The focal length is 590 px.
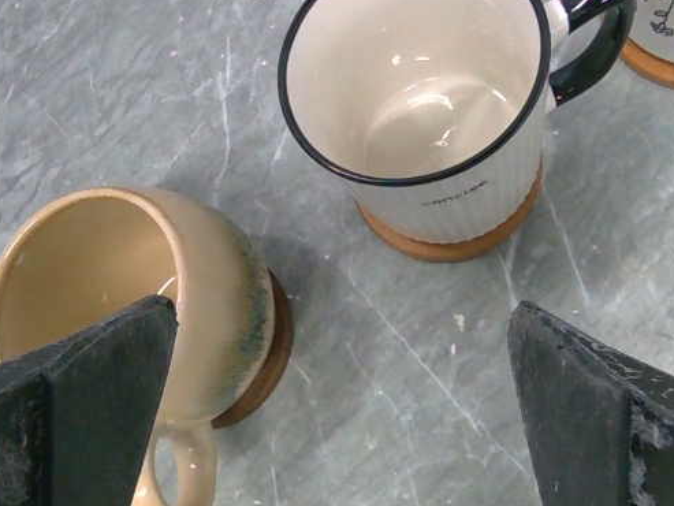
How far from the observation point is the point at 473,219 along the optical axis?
22.7 cm

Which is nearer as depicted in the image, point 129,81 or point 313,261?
point 313,261

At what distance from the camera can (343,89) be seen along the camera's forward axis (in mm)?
229

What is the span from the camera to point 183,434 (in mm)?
241

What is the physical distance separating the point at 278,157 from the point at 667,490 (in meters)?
0.27

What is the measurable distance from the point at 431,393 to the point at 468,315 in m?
0.04

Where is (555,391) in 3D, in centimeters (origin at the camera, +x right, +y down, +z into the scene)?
(4.2, 2.7, 11.2)

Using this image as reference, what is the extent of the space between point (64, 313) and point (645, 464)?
0.768ft

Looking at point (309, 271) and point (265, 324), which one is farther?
point (309, 271)

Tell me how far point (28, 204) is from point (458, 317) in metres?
0.26

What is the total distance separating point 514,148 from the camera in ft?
0.60

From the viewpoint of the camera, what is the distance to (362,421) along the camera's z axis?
27.1 centimetres

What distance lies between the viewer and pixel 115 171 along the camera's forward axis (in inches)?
13.49

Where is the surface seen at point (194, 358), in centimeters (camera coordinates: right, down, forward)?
(-5.0, 3.7, 21.0)

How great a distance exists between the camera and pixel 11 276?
9.07 inches

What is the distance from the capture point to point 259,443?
283mm

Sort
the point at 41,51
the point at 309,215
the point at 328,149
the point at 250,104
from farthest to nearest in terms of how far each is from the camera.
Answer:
the point at 41,51 → the point at 250,104 → the point at 309,215 → the point at 328,149

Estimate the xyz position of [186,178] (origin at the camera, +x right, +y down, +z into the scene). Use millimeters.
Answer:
(-82, -41, 327)

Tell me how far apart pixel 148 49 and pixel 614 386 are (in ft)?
1.12

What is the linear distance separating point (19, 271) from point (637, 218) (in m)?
0.26

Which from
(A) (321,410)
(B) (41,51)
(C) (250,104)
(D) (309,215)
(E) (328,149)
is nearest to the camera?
(E) (328,149)

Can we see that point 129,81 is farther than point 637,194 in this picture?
Yes

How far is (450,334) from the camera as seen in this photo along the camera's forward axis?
26.7 centimetres
